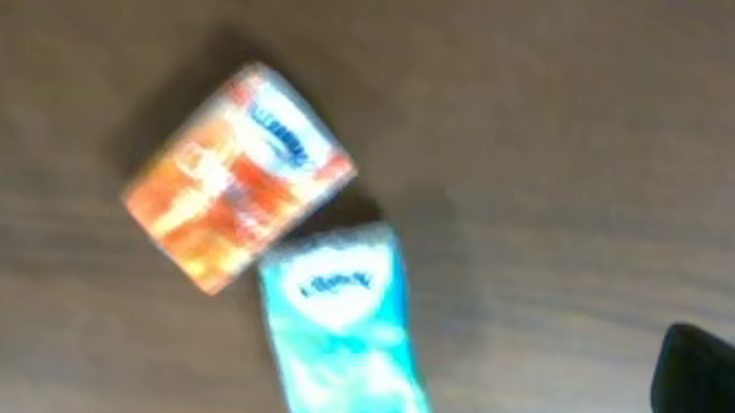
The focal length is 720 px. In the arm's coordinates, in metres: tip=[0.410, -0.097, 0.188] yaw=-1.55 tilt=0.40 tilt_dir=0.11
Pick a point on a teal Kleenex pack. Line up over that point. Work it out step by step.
Teal Kleenex pack: pixel (332, 277)
Spot straight below the gripper: (322, 181)
Error right in the image: about 0.003 m
Error up in the image: about -0.035 m
Image right, in the arm's axes = (cos(yaw), sin(yaw)) = (cos(-1.55), sin(-1.55)) = (0.021, -1.000)
Image up, in the arm's axes = (-sin(yaw), cos(yaw)) = (1.000, 0.021)
Move = error right * image right + error up * image up = 0.003 * (0.021, -1.000) + (-0.035) * (1.000, 0.021) = (-0.035, -0.004) m
New position = tip + move = (0.410, -0.097) + (-0.035, -0.004) = (0.375, -0.101) m
Length of the move = sqrt((-0.035)^2 + (-0.004)^2) = 0.035 m
Lined up already (within 0.02 m)? 0.035 >= 0.02, so no
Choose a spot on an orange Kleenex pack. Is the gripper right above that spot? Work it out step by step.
Orange Kleenex pack: pixel (252, 162)
Spot straight below the gripper: (322, 181)
Error right in the image: about -0.027 m
Error up in the image: about 0.007 m
Image right, in the arm's axes = (cos(yaw), sin(yaw)) = (cos(-1.55), sin(-1.55)) = (0.021, -1.000)
Image up, in the arm's axes = (-sin(yaw), cos(yaw)) = (1.000, 0.021)
Move = error right * image right + error up * image up = -0.027 * (0.021, -1.000) + 0.007 * (1.000, 0.021) = (0.006, 0.027) m
New position = tip + move = (0.410, -0.097) + (0.006, 0.027) = (0.416, -0.070) m
Length of the move = sqrt(0.006^2 + 0.027^2) = 0.028 m
Lined up (within 0.02 m)? 0.028 >= 0.02, so no
